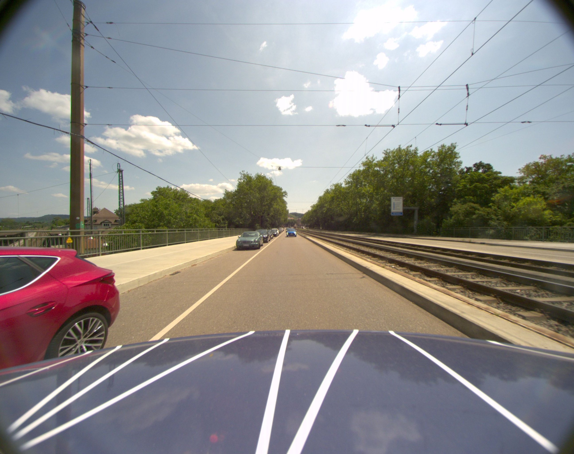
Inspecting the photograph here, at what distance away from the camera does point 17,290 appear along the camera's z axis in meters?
1.86

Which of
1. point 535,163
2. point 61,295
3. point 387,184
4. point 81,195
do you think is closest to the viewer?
point 61,295

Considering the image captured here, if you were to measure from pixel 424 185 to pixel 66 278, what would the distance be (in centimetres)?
3880

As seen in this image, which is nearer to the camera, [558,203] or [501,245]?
[501,245]

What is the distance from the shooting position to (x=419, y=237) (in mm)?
27212

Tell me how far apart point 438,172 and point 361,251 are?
3144 centimetres

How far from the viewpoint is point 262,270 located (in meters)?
7.94

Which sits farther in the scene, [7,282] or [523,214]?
[523,214]

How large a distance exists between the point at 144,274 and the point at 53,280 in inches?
199

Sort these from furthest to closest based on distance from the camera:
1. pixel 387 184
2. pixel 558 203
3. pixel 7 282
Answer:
pixel 387 184 > pixel 558 203 > pixel 7 282

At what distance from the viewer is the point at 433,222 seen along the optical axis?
3511 centimetres

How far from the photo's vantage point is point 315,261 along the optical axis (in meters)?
9.71

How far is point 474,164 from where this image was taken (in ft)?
109

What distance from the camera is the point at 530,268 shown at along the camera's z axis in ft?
22.3

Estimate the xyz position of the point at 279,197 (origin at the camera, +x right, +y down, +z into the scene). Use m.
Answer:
(-2.08, -7.82, 49.54)

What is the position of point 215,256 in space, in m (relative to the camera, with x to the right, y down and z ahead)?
(-4.16, 1.55, 11.48)

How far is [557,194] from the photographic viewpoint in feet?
65.9

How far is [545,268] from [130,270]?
13970mm

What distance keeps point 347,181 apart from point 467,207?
3938cm

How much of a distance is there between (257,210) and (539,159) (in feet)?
160

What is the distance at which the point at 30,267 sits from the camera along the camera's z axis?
212 centimetres

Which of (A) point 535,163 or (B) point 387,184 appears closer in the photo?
(A) point 535,163

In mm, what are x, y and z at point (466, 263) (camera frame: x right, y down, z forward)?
(6288, 1205, 7125)
